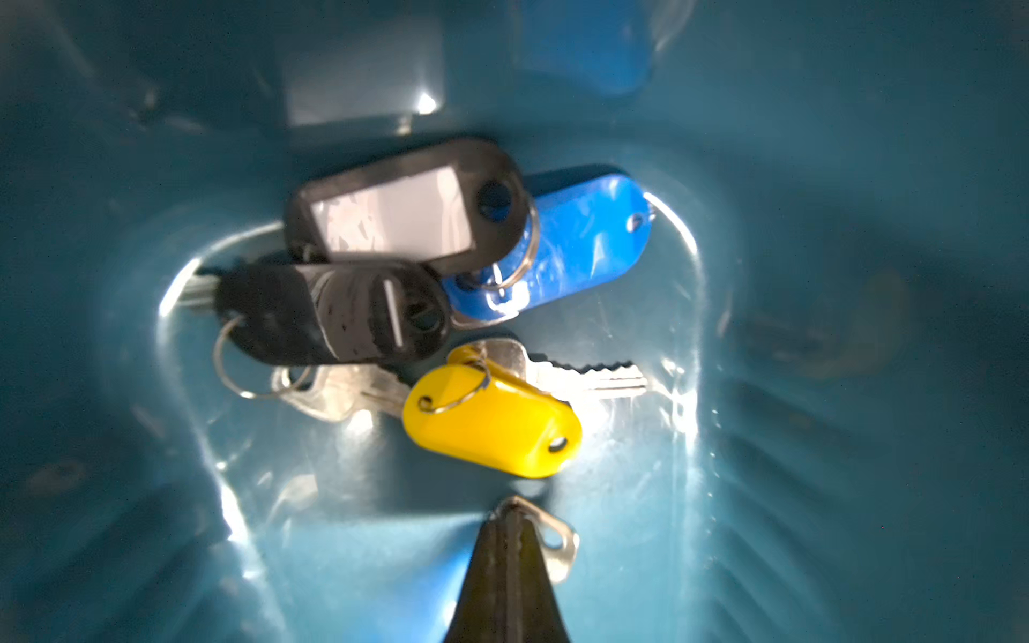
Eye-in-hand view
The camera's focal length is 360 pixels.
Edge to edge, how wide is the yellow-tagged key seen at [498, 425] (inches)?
about 0.9 inches
